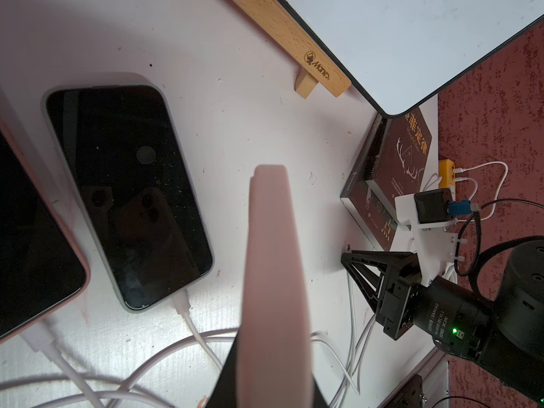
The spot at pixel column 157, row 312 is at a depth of 182 mm.
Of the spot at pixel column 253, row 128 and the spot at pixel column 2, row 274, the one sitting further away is the spot at pixel column 253, row 128.
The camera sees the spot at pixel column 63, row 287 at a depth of 139 mm.
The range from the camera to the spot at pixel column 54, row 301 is 137 mm.
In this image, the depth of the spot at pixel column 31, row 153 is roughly 136 mm.
